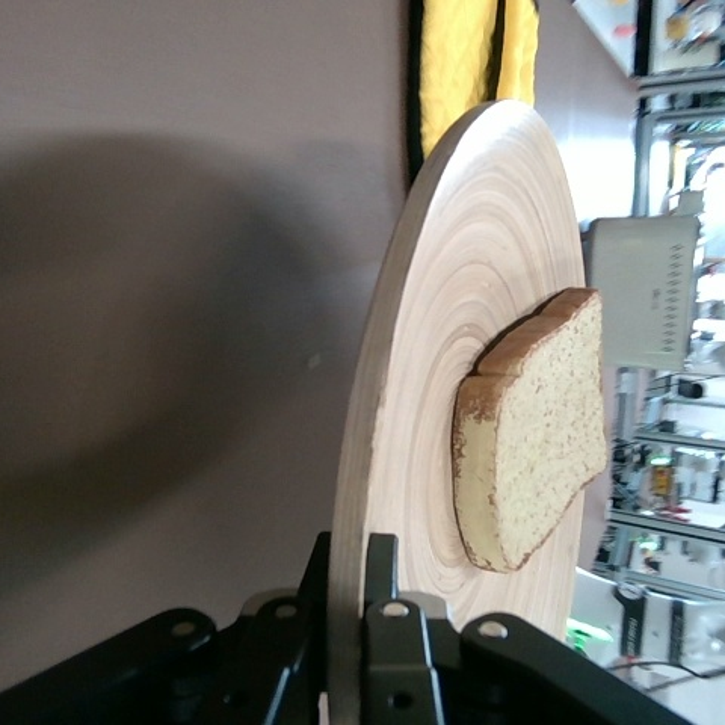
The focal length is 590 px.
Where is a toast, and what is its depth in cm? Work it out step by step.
Pixel: (530, 431)
Opposite edges: (529, 314), (529, 559)
Apparent size = 559 − 314 = 245 px
True size ≈ 11.9 cm
Distance = focal length × true size ÷ apparent size = 590 × 11.9 ÷ 245 = 28.7 cm
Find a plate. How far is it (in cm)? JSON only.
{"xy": [432, 304], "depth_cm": 20.0}
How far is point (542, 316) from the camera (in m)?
0.296
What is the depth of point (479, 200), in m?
0.215
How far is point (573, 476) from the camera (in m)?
0.321
